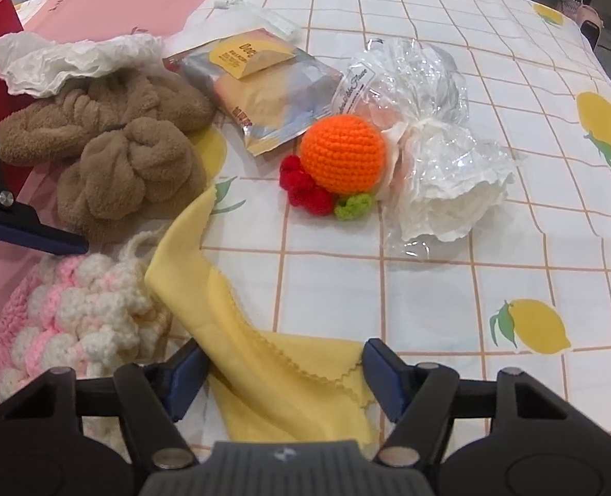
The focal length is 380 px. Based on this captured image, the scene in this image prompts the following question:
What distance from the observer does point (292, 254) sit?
0.617ft

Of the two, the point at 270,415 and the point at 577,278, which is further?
the point at 577,278

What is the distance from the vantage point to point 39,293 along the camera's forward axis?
0.150 m

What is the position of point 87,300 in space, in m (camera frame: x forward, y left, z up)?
(0.144, 0.091, -0.022)

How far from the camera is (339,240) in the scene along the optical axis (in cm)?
19.2

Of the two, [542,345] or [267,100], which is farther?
[267,100]

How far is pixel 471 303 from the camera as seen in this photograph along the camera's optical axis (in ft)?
0.575

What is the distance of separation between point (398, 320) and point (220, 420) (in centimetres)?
8.9

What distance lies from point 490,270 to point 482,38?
26.5cm

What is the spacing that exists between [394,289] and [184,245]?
99 mm

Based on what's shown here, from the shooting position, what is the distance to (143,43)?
0.198 m

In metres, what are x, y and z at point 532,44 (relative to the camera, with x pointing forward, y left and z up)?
(0.318, -0.244, 0.217)

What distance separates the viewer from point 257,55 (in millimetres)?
230

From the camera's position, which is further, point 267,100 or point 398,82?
point 267,100

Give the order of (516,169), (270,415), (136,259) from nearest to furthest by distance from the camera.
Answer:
1. (270,415)
2. (136,259)
3. (516,169)

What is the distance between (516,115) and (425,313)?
7.29 inches

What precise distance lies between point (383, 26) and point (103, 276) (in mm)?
313

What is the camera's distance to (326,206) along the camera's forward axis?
0.631ft

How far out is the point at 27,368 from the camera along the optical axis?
13.0 centimetres

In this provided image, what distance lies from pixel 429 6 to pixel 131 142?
1.141 feet

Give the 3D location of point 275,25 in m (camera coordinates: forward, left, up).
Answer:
(0.293, 0.024, 0.191)

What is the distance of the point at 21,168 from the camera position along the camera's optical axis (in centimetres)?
21.2

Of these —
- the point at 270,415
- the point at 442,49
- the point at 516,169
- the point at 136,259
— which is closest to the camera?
the point at 270,415
